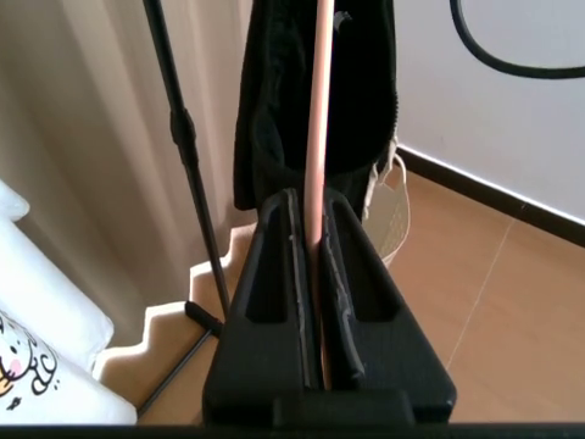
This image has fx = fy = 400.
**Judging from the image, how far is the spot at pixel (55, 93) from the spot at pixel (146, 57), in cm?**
I get 18.9 cm.

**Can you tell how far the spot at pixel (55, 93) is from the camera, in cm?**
It's about 62.0 cm away.

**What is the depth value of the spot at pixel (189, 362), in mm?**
It's roughly 1141 mm from the lens.

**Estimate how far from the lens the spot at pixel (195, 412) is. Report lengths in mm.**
About 1056 mm from the camera.

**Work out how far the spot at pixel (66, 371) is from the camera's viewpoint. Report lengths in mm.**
It's roughly 553 mm from the lens.

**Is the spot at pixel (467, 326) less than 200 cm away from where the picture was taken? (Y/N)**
Y

